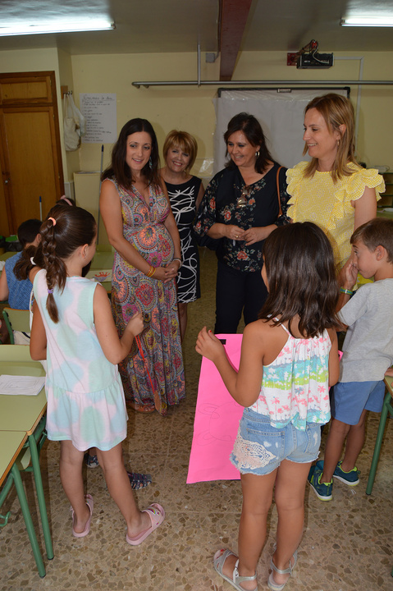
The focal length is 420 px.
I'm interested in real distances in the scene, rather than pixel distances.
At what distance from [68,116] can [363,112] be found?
3.90 meters

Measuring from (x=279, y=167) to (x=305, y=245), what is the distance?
3.96ft

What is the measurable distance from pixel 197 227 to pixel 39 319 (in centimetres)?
113

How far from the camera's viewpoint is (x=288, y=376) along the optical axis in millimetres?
1086

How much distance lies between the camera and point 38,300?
4.19ft

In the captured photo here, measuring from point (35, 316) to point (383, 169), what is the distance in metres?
5.35

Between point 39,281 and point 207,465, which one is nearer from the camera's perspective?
point 39,281

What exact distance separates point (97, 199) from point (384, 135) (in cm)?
399

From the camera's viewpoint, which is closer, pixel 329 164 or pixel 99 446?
pixel 99 446

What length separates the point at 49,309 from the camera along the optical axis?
1.25 metres

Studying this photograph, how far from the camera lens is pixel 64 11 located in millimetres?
3705

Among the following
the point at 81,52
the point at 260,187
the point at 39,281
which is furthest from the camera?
the point at 81,52

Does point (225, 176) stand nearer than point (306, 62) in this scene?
Yes

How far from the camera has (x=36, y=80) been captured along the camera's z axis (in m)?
5.23

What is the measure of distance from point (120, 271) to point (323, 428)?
1.36 m

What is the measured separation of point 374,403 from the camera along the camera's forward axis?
1.67 m

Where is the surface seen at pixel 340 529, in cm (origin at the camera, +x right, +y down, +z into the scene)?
(58, 93, 167)

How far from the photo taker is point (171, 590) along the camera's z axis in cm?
143

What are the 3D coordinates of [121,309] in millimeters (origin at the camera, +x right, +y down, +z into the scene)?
(-384, 70, 2150)

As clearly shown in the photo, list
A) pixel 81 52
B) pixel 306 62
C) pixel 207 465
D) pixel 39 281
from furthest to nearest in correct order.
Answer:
1. pixel 81 52
2. pixel 306 62
3. pixel 207 465
4. pixel 39 281

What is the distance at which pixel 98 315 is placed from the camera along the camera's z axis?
1.26 meters

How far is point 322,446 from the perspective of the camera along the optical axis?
2123mm

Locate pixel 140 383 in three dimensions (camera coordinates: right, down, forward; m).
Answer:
(-0.31, 0.49, 2.34)
